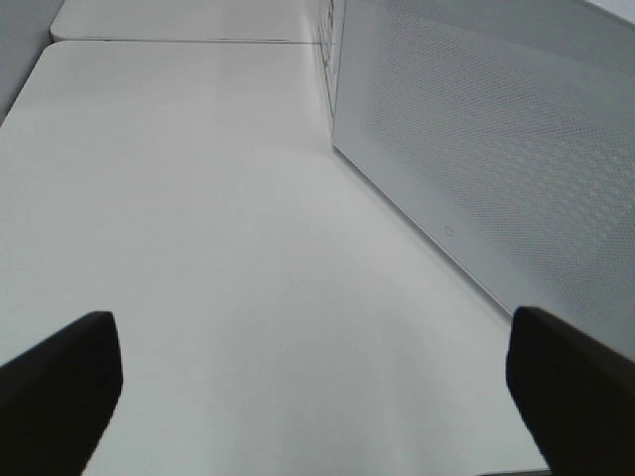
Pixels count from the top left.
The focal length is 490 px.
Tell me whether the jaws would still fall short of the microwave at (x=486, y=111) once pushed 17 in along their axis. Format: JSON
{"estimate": false}
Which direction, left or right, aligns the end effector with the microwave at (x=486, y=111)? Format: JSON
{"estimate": "right"}
